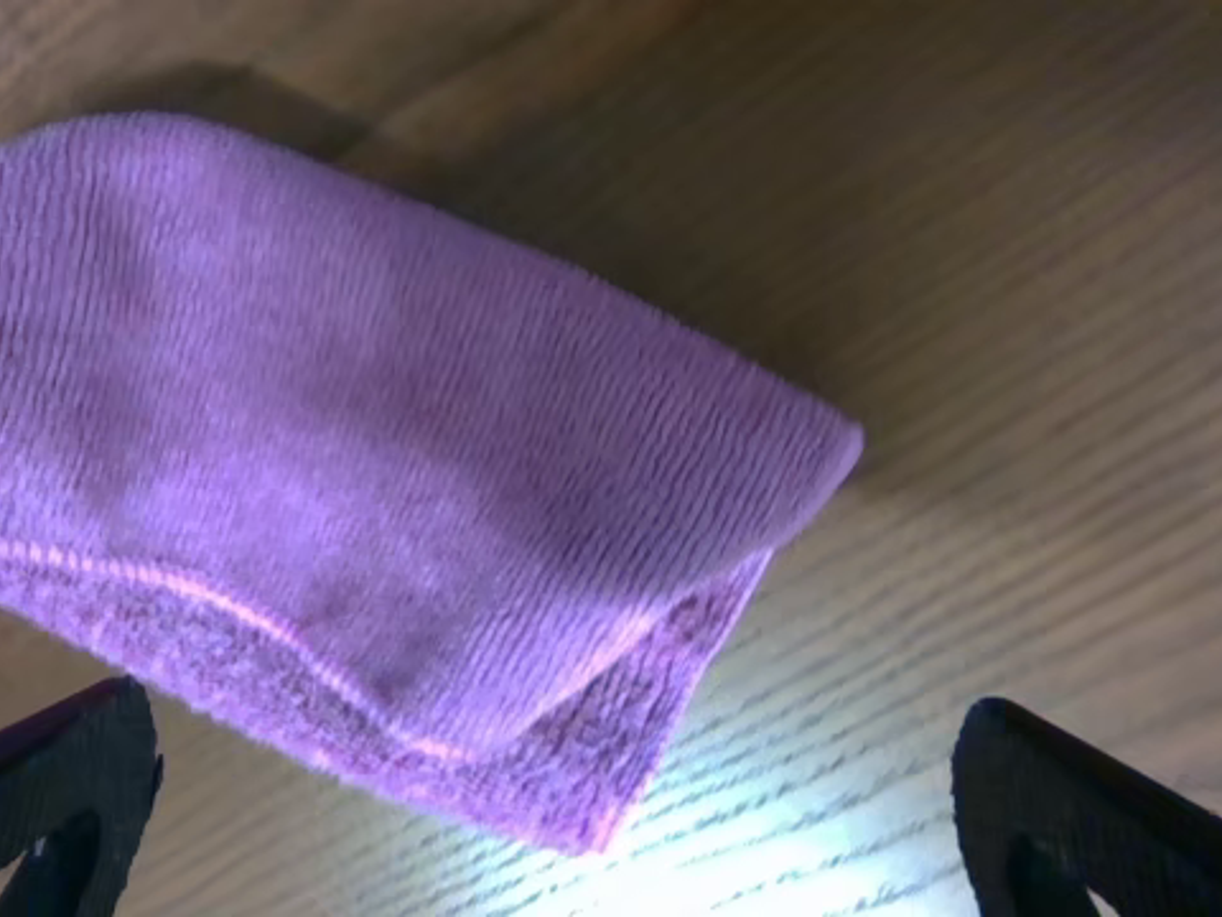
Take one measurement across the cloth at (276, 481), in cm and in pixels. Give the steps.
Physical size ≈ 11.1 cm
Opposite edges: (243, 728), (319, 165)
Size in pixels = sqrt((319 - 243)^2 + (728 - 165)^2) = 568 px
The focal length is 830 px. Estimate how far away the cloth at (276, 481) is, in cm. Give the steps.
Depth = focal length * physical size / size in pixels = 830 * 11.1 / 568 = 16.2 cm
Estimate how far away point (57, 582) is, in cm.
17.3
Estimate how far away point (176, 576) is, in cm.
16.2
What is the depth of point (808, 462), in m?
0.138
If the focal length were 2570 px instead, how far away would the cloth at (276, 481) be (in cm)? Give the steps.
Depth = focal length * physical size / size in pixels = 2570 * 11.1 / 568 = 50.2 cm
